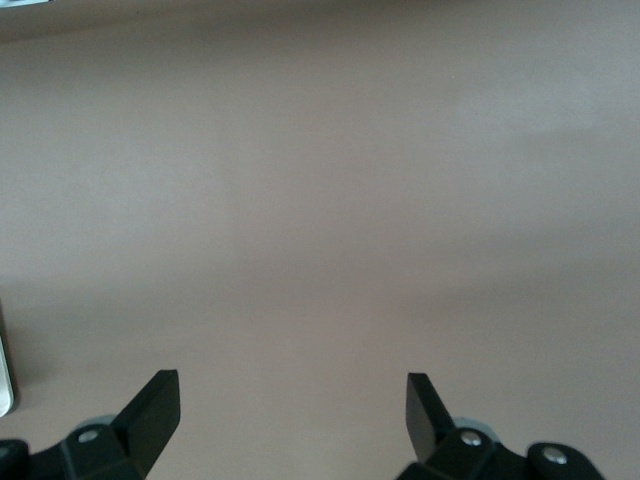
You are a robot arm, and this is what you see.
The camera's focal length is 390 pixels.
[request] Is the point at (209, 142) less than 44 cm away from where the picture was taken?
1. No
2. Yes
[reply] 1
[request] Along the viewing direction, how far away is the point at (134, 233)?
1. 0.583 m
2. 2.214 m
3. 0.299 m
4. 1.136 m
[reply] 1
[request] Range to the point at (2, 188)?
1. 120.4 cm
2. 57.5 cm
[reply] 2
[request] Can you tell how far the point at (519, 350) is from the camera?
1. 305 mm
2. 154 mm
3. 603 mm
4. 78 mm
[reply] 3
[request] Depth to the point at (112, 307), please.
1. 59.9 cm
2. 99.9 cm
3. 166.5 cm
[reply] 1
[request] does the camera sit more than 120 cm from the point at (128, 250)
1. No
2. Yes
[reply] 1
